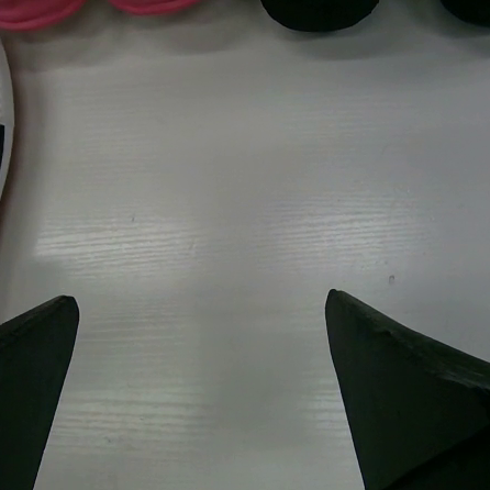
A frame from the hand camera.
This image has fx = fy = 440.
(1) Which horizontal direction in the camera image points from the black sneaker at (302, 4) toward the pink-red patterned flip-flop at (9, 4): left or right?
Solution: Left.
(2) To wedge a folded napkin into the gap between the black sneaker and the pink-red patterned flip-flop, which side of the pink-red patterned flip-flop should it go against, from the camera's view: right or left?
Solution: Right.
